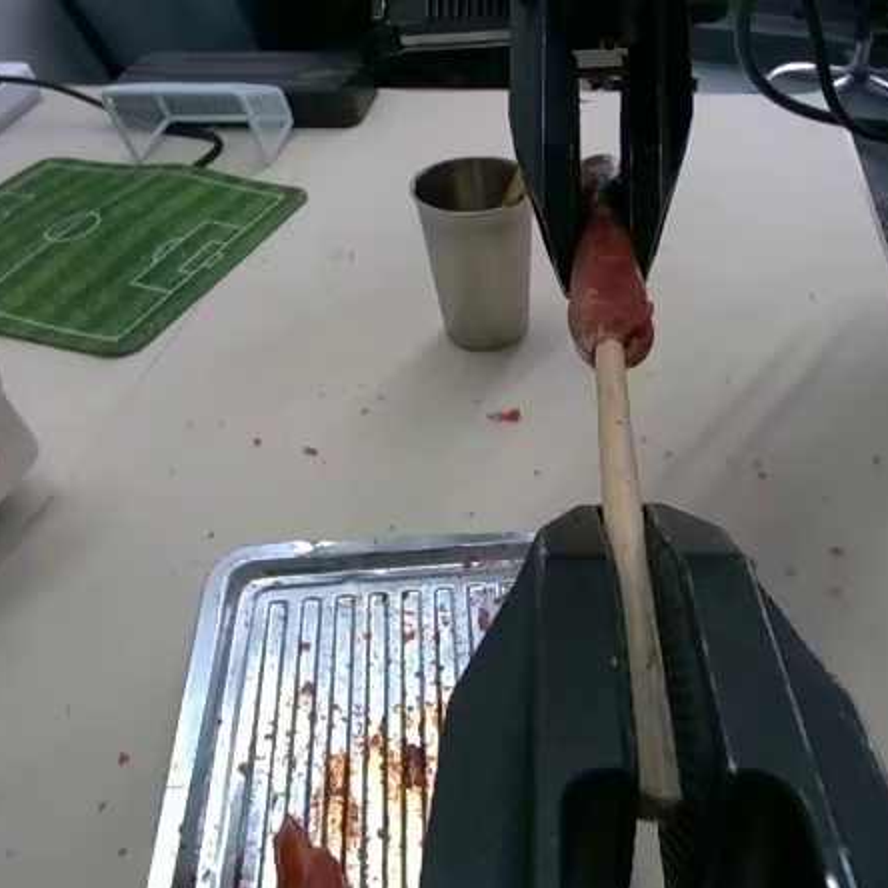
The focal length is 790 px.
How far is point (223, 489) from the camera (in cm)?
34.4
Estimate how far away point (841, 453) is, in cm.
34.8
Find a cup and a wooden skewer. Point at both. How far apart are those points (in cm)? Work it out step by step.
Cup: at (475, 235), depth ≈ 36.2 cm
Wooden skewer: at (621, 495), depth ≈ 9.3 cm
Offset across the image ≈ 12.4 cm
Depth offset = 36.2 - 9.3 = 26.9 cm
Straight-line distance = sqrt(offset across the image^2 + depth offset^2) = sqrt(12.4^2 + 26.9^2) = 29.6 cm
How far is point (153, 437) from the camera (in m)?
0.37
